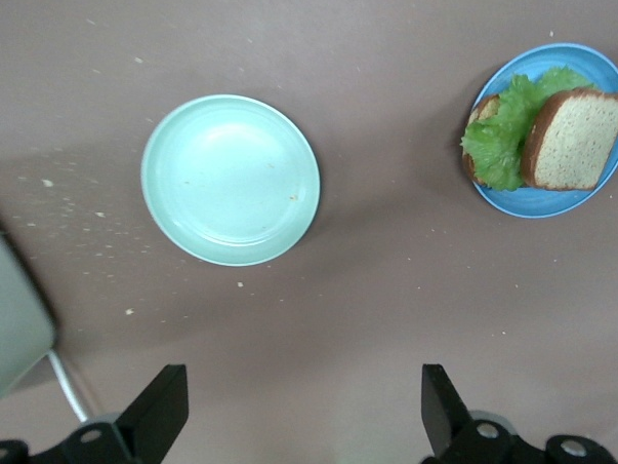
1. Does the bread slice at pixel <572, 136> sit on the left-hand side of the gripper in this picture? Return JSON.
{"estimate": false}
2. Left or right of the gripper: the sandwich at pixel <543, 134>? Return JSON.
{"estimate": "right"}
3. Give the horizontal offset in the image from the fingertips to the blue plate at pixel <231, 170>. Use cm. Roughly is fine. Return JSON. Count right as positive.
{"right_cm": -11}
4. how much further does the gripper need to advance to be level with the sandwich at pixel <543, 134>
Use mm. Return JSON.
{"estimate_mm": 240}
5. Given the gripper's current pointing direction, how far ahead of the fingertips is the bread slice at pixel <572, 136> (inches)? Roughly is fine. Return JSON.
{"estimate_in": 10}
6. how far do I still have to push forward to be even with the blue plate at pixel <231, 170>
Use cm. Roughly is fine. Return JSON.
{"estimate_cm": 31}
